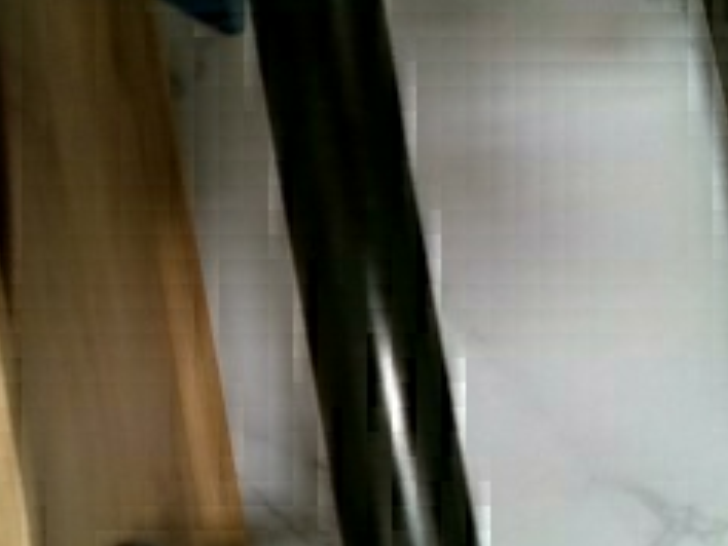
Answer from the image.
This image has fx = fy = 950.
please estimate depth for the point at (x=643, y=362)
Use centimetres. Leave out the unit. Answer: 23.3
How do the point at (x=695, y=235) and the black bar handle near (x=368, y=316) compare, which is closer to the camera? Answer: black bar handle near (x=368, y=316)
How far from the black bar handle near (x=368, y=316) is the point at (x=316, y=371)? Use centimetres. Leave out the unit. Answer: 1.4
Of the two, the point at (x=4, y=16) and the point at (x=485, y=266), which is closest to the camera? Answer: point at (x=4, y=16)
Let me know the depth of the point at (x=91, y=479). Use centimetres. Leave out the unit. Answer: 14.0
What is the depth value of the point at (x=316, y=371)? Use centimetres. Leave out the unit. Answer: 15.1
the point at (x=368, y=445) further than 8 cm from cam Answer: Yes.
